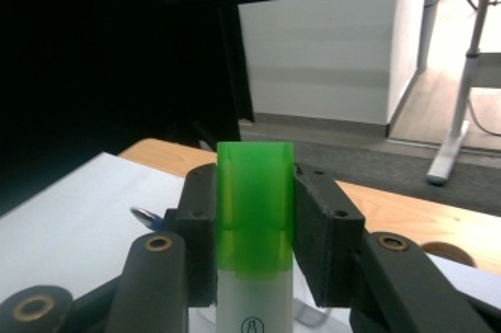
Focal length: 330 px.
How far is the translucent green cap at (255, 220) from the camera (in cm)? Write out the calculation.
Real size ≈ 3.8 cm
Edges: (255, 142), (255, 276)
Size in pixels = 276 - 142 = 134 px
Depth = focal length · real size / size in pixels = 330 · 3.8 / 134 = 9.4 cm
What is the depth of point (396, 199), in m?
0.40
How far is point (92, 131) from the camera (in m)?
1.34
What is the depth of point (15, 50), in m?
1.04
